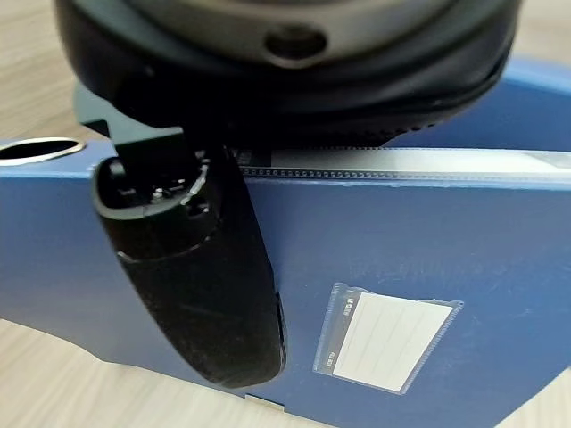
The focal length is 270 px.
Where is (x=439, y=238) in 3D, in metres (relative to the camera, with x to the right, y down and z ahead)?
(0.045, 0.005, 0.079)

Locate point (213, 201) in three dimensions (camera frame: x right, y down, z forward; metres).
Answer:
(-0.016, -0.005, 0.060)

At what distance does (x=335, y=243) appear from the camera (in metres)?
0.08

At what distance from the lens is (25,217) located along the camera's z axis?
0.11 meters

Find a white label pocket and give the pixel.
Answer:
[387,338]

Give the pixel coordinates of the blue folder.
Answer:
[427, 258]

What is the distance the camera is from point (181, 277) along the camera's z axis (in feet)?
0.22

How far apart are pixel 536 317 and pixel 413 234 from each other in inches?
2.50

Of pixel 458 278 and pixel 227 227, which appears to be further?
pixel 458 278

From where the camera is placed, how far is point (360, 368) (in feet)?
0.46

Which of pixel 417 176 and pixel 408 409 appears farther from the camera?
pixel 408 409

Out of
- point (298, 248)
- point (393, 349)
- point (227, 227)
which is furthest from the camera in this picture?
point (393, 349)

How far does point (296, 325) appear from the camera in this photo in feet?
0.39

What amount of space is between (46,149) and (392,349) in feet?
0.54

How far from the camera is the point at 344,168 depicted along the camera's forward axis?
73 mm

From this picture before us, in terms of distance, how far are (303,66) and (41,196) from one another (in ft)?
0.34

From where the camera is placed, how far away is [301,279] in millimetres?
97

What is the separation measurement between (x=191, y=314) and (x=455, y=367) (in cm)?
12.0

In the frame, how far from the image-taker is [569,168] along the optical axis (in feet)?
0.23
